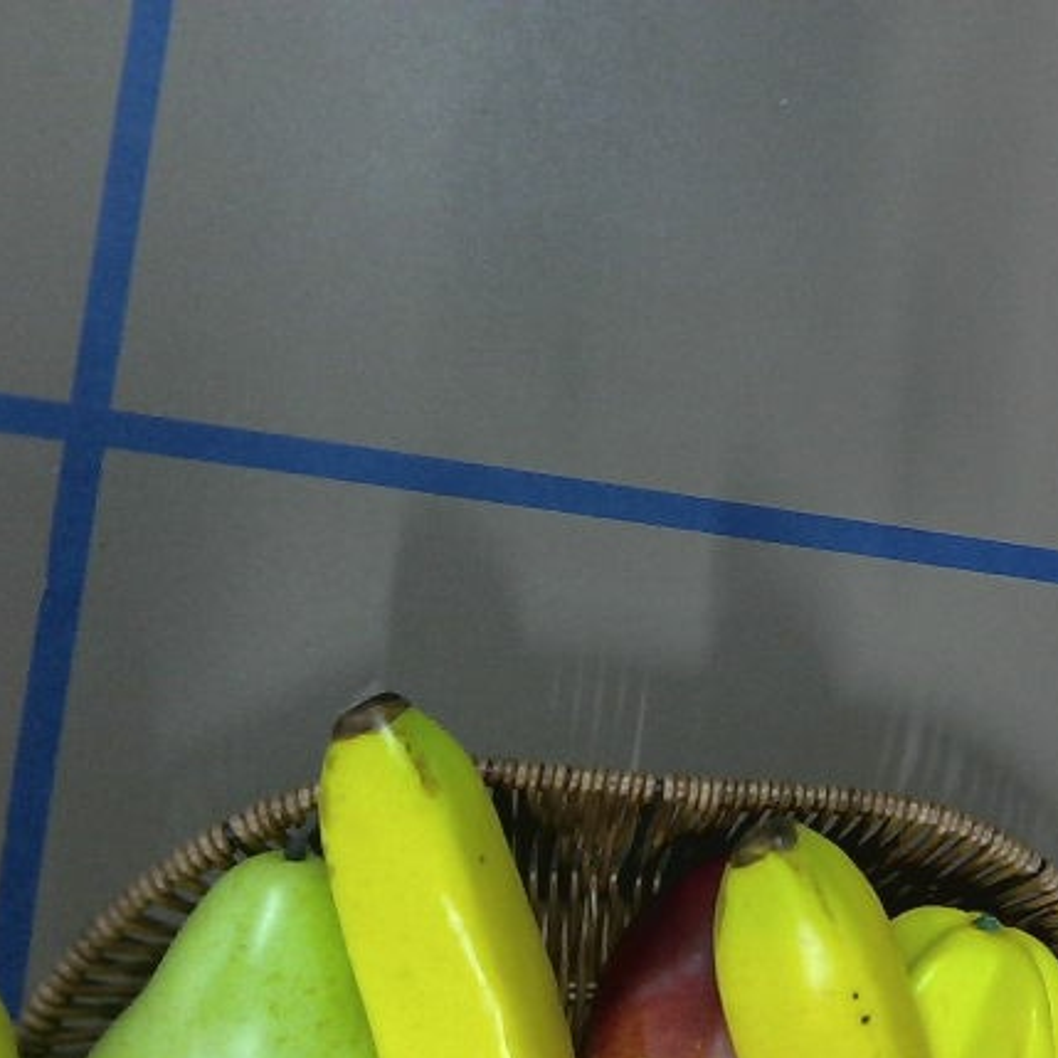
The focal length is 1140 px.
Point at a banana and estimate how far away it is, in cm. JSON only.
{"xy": [457, 985], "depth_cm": 24.6}
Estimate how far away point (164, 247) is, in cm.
30.5
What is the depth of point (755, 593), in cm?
33.5
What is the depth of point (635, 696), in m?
0.33
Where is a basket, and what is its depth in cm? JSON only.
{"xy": [598, 837], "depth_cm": 30.4}
